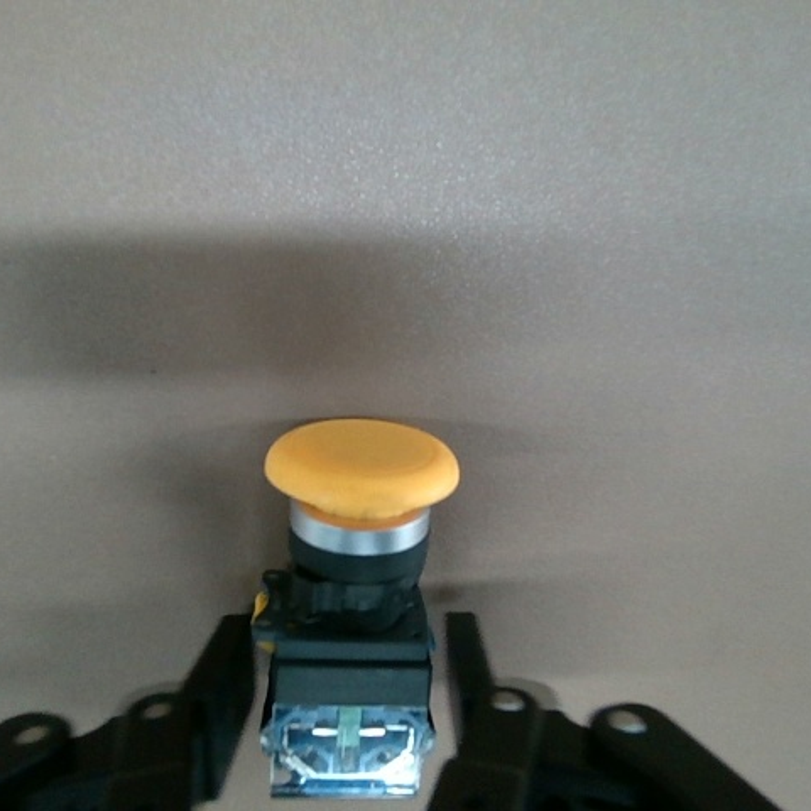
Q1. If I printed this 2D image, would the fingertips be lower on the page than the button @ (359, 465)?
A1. Yes.

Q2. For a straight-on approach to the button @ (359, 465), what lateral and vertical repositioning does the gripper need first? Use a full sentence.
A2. You point straight at the button @ (359, 465) after moving 0.4 cm to the right and 5.2 cm up.

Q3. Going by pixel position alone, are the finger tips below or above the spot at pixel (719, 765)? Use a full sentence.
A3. In the photo, the finger tips are above the spot at pixel (719, 765).

